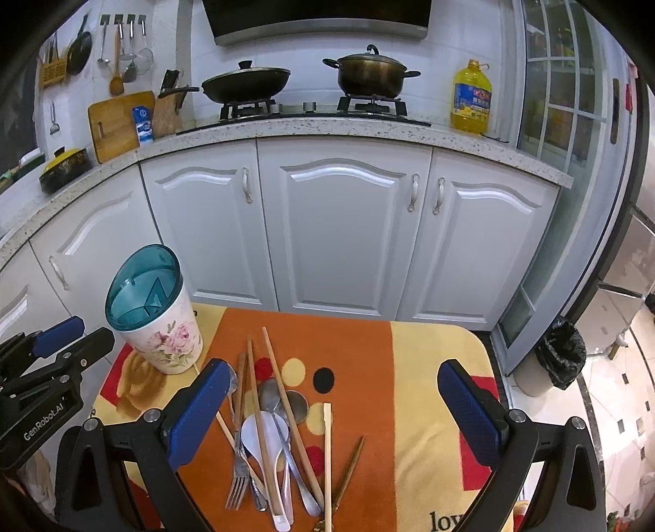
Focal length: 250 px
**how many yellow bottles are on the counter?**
just one

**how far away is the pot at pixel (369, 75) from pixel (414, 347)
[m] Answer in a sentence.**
The estimated distance from the pot at pixel (369, 75) to pixel (414, 347) is 0.772m.

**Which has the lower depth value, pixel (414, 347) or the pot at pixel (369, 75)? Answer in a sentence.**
Of pixel (414, 347) and the pot at pixel (369, 75), the lower depth value goes to pixel (414, 347).

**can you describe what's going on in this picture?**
a gripper is reaching over a colorful tablecloth with a pile of spoons, forks and chopsticks on it, next to a tipped floral cup with a teal inside. behind it is a kitchen with white cabinets, a speckled counter and covered cookware on the stove. utensils hang on the wall at the left, and a yellow bottle stands on the counter at the right.

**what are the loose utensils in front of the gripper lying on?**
they're on a table covered with an orange and yellow patterned cloth.

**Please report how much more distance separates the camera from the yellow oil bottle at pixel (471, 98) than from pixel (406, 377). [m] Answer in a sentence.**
Measured from the camera, the yellow oil bottle at pixel (471, 98) sits behind pixel (406, 377) by 0.347m.

